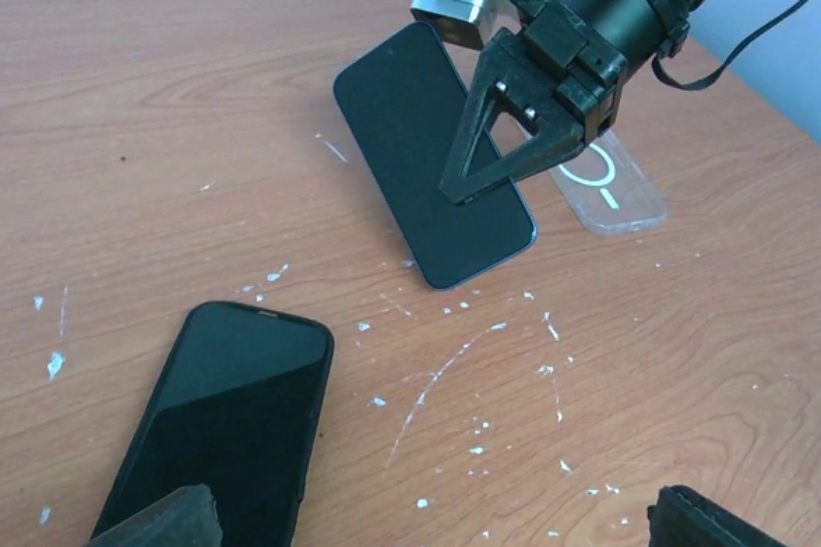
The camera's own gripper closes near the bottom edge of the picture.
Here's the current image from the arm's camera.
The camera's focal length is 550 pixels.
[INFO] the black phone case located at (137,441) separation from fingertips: 18.9 centimeters
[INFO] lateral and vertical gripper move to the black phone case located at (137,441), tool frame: 12.7 centimeters to the left, 7.4 centimeters down
